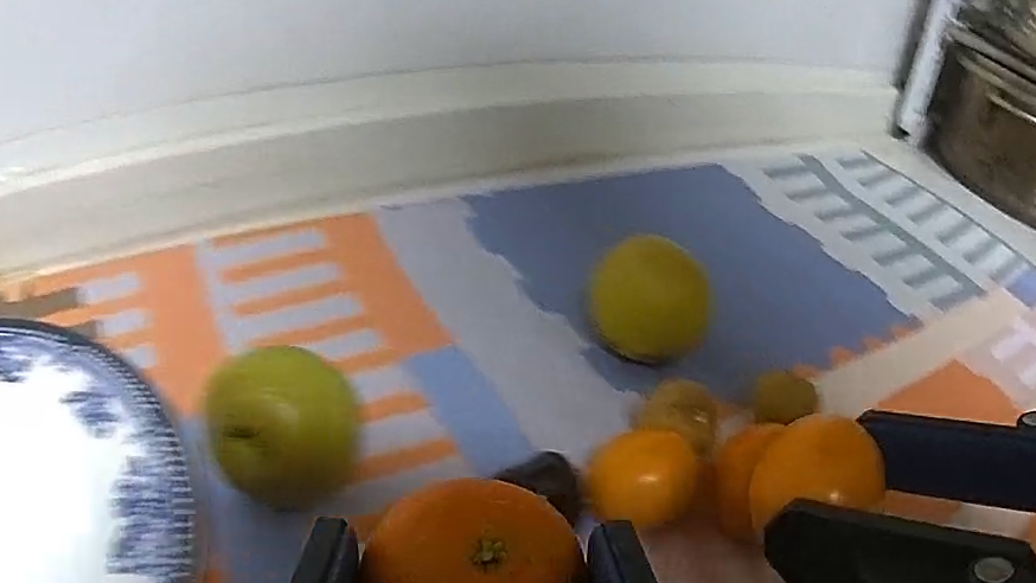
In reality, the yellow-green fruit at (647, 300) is 0.05 m wide.
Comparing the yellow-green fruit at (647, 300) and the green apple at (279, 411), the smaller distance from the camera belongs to the green apple.
